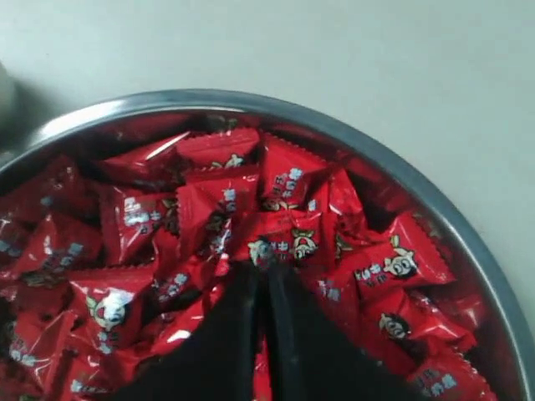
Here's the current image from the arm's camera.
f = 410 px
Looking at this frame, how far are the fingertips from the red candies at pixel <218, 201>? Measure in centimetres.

4.7

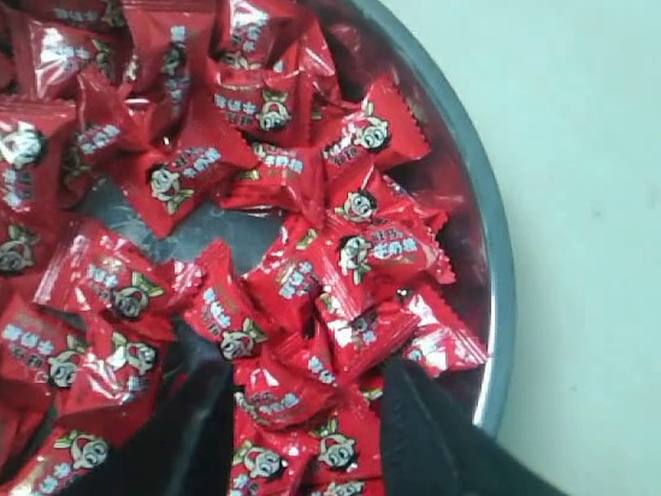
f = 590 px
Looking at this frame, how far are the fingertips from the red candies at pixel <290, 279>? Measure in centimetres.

7.4

